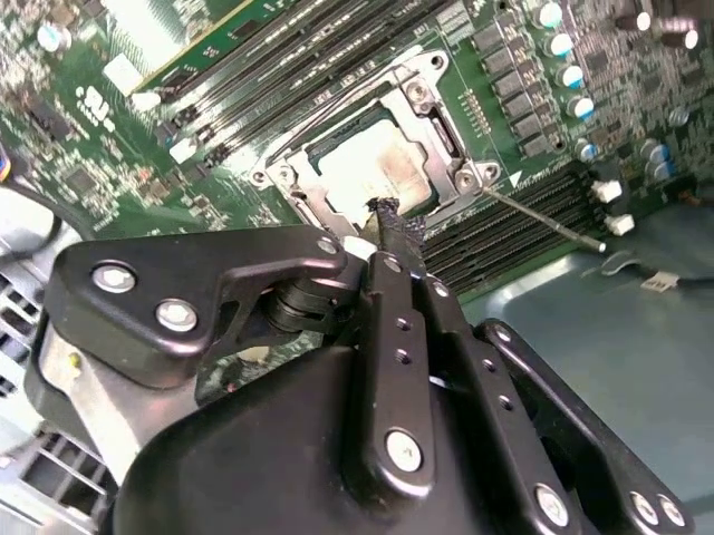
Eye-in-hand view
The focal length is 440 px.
Query: Of the two, the point at (700, 288) and the point at (546, 485), which one is farther back?
Result: the point at (700, 288)
Query: distance from camera to the point at (109, 342)?
Result: 66 millimetres
Query: Is the point at (664, 508) at less than 50 millimetres from the camera? Answer yes or no.
Result: no
Query: The point at (152, 358) is less than 30 millimetres from camera, true? Answer yes or no.
Result: no
